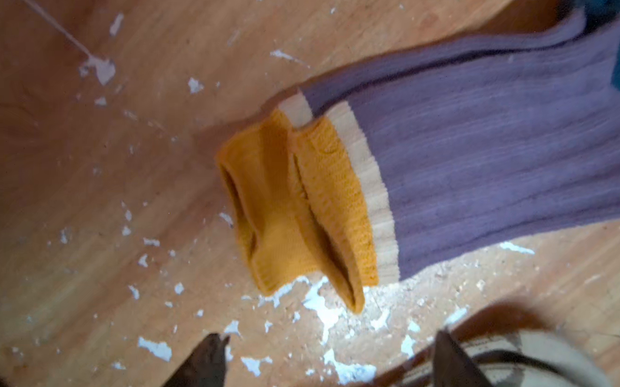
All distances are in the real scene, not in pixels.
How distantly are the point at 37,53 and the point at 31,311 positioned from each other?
128 millimetres

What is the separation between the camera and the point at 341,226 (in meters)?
0.137

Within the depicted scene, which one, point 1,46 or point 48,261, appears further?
point 48,261

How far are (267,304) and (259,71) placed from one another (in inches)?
4.48

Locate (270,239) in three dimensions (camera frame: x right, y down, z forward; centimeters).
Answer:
(-1.8, 2.0, 15.2)

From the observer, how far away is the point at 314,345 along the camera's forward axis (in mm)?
179

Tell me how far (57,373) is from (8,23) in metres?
0.174

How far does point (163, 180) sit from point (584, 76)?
7.82 inches

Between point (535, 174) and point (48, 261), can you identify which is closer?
point (535, 174)

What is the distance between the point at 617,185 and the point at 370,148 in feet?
0.378

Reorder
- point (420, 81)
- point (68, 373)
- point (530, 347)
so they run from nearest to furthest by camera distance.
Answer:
point (420, 81), point (530, 347), point (68, 373)

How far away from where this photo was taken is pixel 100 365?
18.9 centimetres

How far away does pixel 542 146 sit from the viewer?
0.139m

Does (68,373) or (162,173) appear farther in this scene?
(68,373)

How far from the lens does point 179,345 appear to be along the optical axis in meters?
0.183

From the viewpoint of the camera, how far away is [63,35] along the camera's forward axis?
0.147 m

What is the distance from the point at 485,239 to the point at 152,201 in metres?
0.169

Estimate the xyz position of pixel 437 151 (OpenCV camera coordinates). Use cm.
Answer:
(6.0, -1.9, 14.3)

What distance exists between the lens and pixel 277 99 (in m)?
0.150

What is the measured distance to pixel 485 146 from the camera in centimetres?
14.1

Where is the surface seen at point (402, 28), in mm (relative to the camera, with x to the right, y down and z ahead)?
(43, -72, 139)

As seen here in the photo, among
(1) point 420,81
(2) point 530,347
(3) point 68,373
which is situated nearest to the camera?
(1) point 420,81

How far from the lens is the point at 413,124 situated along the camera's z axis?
0.140m
